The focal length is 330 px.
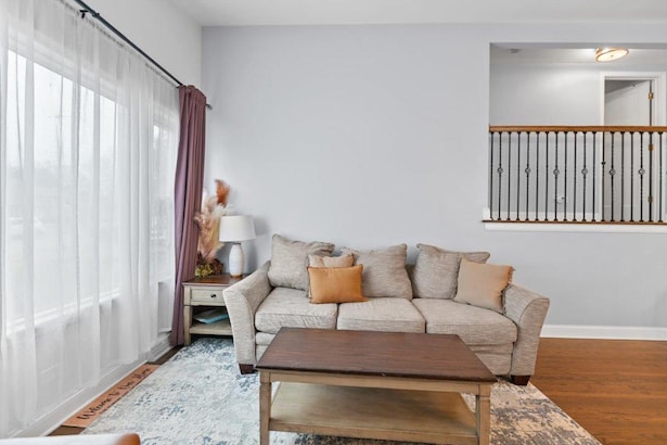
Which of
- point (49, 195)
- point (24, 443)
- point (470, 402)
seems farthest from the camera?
point (470, 402)

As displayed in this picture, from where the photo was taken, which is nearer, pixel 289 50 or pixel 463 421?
pixel 463 421

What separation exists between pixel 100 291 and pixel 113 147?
3.21ft

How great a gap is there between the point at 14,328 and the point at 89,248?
24.0 inches

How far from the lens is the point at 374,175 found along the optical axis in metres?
3.47

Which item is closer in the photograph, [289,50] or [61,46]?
[61,46]

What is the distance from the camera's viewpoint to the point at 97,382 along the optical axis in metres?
2.03

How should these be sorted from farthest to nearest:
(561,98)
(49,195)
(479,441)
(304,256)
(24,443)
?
(561,98)
(304,256)
(49,195)
(479,441)
(24,443)

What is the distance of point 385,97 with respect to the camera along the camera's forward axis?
11.3 ft

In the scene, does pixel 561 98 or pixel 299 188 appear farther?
pixel 561 98

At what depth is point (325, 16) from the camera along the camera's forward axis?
10.9 ft

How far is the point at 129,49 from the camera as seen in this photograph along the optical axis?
2.41m

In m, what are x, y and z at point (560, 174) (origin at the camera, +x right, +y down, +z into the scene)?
(2.95, -0.63, 4.28)

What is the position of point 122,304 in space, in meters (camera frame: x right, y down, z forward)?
(-1.51, 0.58, 2.34)

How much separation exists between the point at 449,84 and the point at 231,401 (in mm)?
3448

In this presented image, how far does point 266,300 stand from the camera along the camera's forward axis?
2755 mm

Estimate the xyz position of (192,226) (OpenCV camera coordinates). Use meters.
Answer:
(-1.34, 0.04, 3.14)

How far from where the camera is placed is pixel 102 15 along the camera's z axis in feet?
7.07

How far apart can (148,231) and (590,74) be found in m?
5.49

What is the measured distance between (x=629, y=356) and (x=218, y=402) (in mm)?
3446

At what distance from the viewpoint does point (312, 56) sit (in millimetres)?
3496

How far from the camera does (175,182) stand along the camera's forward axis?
3038 millimetres

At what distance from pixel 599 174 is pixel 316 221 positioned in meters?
3.73
